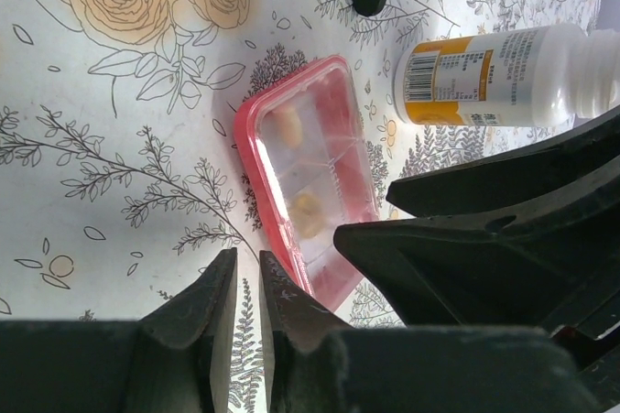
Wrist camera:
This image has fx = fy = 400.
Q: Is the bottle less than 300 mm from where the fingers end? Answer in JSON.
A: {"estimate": true}
